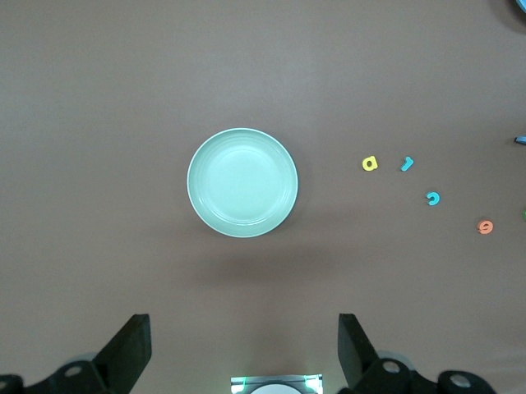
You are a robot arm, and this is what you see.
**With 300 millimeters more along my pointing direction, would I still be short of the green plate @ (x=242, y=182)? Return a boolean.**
True

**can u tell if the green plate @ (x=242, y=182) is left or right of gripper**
Left

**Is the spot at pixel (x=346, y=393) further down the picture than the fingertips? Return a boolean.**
True

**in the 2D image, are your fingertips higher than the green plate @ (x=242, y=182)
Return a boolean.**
False

